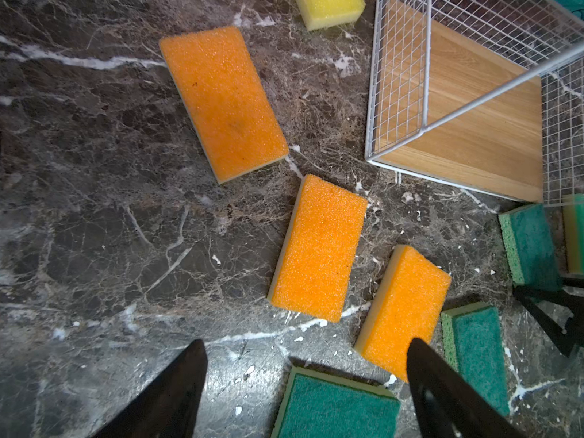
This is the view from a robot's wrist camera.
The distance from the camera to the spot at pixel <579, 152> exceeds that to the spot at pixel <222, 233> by 17 cm.
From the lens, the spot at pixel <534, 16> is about 38 cm away.
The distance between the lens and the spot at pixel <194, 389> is 9 cm.
